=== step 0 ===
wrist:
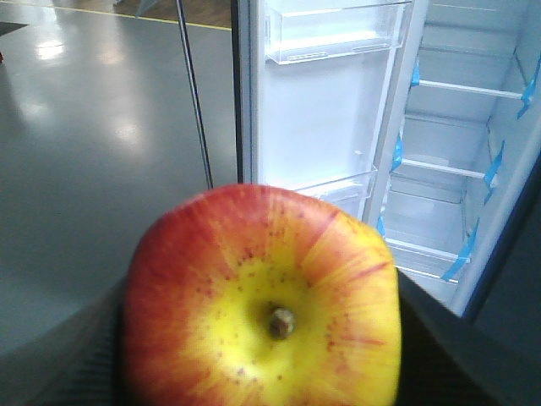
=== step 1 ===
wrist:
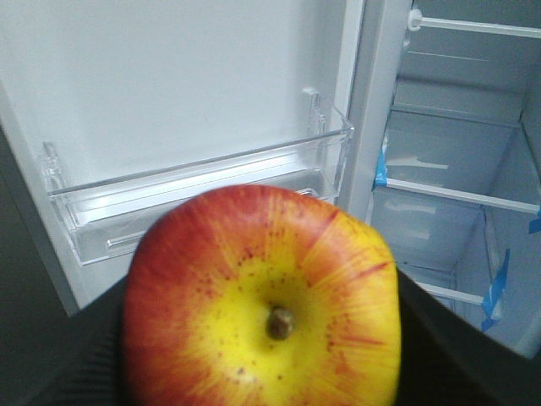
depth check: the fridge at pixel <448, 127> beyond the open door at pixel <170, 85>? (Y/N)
Y
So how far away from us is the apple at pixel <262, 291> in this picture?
Close to 0.088 m.
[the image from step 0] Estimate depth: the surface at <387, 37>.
It's roughly 0.851 m from the lens.
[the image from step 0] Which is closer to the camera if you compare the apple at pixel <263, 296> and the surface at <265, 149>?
It looks like the apple at pixel <263, 296> is nearer.
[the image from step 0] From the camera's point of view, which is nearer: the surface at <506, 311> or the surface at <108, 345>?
The surface at <108, 345>, by the look of it.
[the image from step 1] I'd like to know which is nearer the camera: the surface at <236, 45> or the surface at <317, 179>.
The surface at <236, 45>, by the look of it.
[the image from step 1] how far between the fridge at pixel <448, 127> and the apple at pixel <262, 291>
They're about 1.038 m apart.
